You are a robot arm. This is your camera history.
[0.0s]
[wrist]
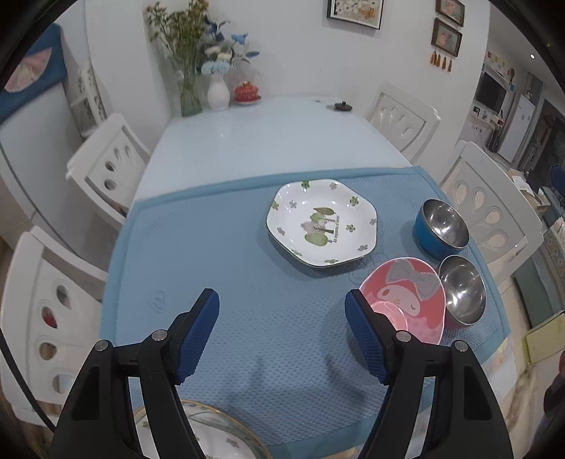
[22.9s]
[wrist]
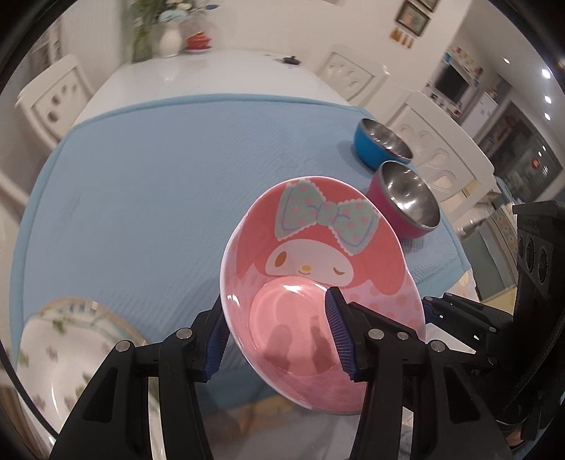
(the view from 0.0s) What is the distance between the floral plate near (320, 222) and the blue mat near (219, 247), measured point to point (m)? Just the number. 0.175
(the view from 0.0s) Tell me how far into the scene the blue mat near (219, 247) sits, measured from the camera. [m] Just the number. 0.342
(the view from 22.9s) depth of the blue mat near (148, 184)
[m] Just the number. 0.227
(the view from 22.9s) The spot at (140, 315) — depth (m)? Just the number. 0.158
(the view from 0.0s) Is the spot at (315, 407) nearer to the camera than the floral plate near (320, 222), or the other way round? spot at (315, 407)
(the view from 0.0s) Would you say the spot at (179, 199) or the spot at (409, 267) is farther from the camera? spot at (179, 199)
